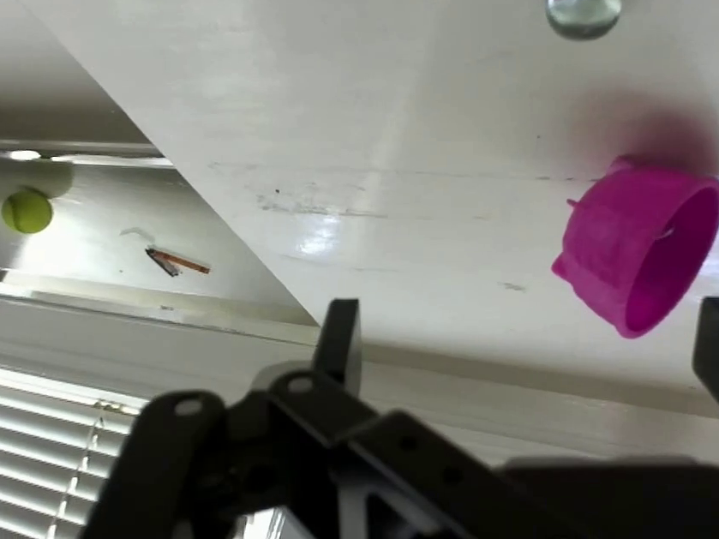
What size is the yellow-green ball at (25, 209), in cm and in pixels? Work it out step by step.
Real span ≈ 5.8 cm
Edges: (17, 192), (36, 231)
Span in pixels = √((36 − 17)² + (231 − 192)²) = 43 px
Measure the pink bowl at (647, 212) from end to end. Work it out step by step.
Real span ≈ 5.2 cm
Edges: (614, 324), (656, 167)
Span in pixels = √((656 − 614)² + (324 − 167)²) = 163 px
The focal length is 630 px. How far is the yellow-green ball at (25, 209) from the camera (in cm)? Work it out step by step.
Depth = focal length × real span ÷ span in pixels = 630 × 5.8 ÷ 43 = 85.0 cm
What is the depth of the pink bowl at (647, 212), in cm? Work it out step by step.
Depth = focal length × real span ÷ span in pixels = 630 × 5.2 ÷ 163 = 20.1 cm
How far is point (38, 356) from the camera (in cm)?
54.6
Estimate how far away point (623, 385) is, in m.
0.411
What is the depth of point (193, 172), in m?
0.308
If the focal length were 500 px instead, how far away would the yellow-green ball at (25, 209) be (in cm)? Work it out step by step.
Depth = focal length × real span ÷ span in pixels = 500 × 5.8 ÷ 43 = 67.4 cm
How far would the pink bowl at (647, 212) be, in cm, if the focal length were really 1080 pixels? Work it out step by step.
Depth = focal length × real span ÷ span in pixels = 1080 × 5.2 ÷ 163 = 34.5 cm
